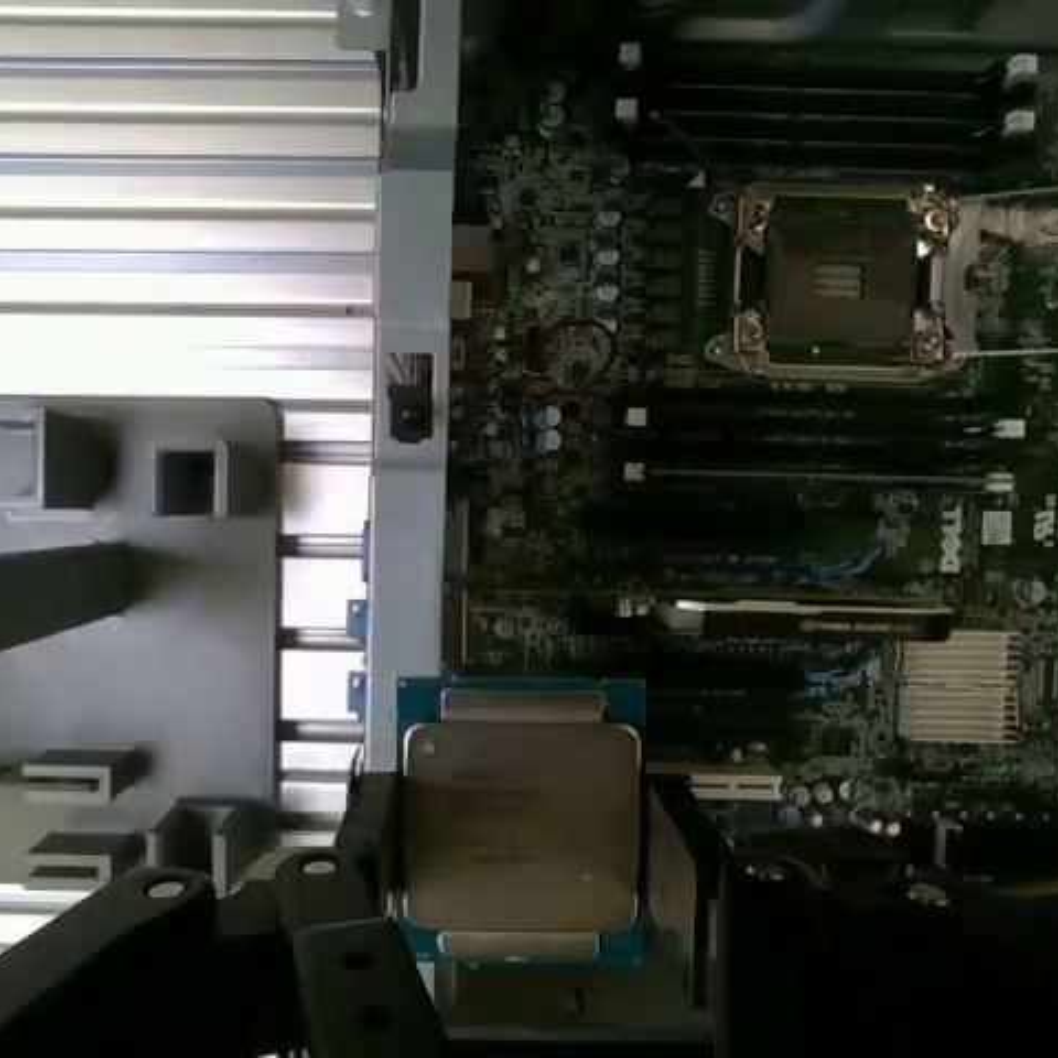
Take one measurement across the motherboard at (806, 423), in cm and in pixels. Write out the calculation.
Actual size ≈ 30.4 cm
Edge pixels: (798, 828), (814, 54)
Size in the image = √((814 − 798)² + (828 − 54)²) = 774 px
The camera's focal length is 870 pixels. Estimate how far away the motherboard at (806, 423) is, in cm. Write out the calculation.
Distance = focal length × actual size ÷ size in the image = 870 × 30.4 ÷ 774 = 34.2 cm
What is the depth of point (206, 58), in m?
0.359
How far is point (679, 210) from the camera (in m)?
0.336
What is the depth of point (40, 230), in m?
0.363
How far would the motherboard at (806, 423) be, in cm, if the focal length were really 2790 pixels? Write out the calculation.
Distance = focal length × actual size ÷ size in the image = 2790 × 30.4 ÷ 774 = 109.6 cm
